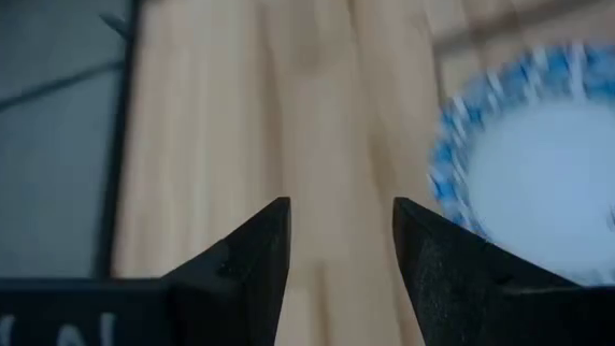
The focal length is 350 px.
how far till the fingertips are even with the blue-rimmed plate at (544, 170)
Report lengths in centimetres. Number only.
15.0

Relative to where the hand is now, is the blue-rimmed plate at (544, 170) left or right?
right

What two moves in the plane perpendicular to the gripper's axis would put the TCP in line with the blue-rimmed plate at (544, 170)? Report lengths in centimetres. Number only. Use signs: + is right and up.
16.5, -4.5

